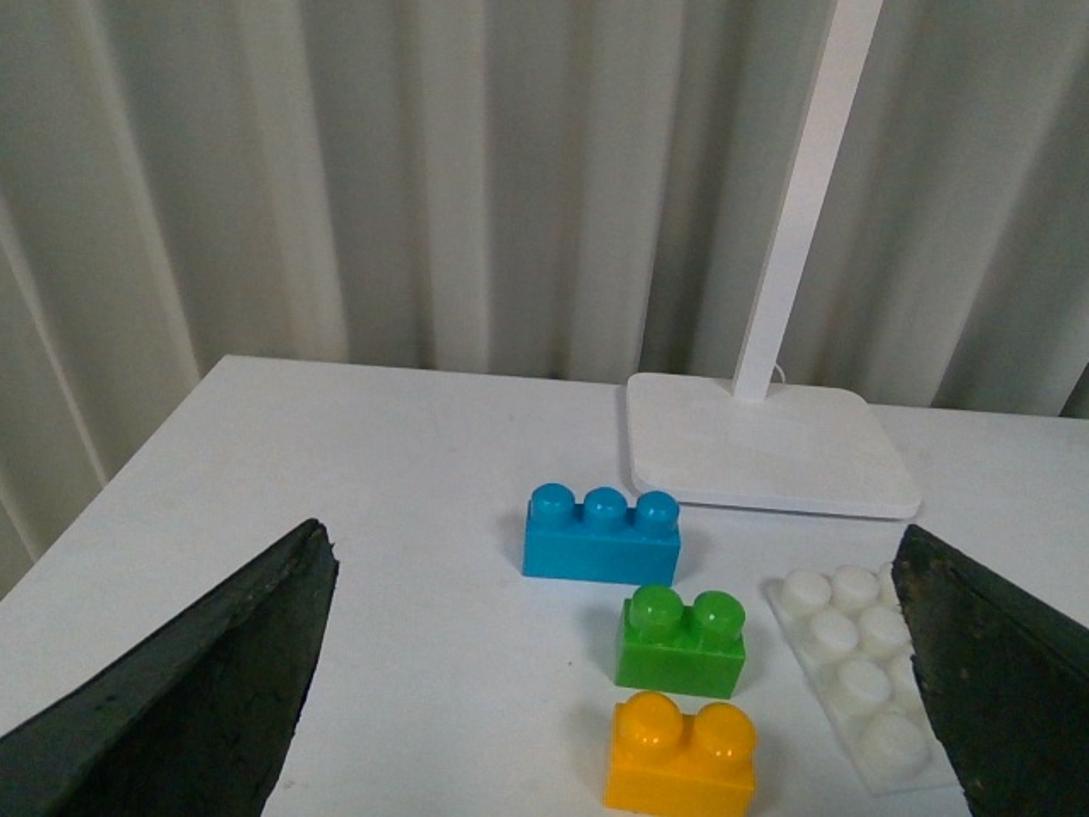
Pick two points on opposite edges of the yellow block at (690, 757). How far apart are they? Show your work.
Actual size ≈ 6.3 cm
Edges: (611, 748), (755, 766)
Apparent size = √((755 − 611)² + (766 − 748)²) = 145 px
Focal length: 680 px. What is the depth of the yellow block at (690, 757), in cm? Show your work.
Distance from the camera = focal length × actual size ÷ apparent size = 680 × 6.3 ÷ 145 = 29.5 cm
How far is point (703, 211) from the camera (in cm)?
64.3
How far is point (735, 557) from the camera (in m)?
0.466
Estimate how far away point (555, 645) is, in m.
0.395
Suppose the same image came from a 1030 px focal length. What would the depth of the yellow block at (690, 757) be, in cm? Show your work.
Distance from the camera = focal length × actual size ÷ apparent size = 1030 × 6.3 ÷ 145 = 44.8 cm
